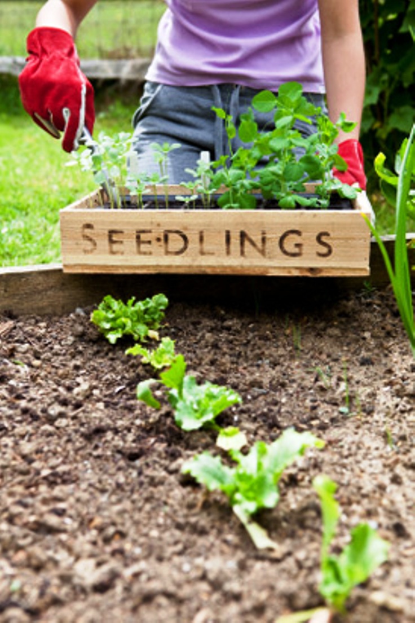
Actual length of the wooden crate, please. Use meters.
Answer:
around 0.43 m
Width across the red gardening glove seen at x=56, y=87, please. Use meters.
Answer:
around 0.11 m
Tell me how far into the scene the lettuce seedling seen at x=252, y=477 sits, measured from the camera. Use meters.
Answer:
around 1.23 m
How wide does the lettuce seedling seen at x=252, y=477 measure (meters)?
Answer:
around 0.13 m
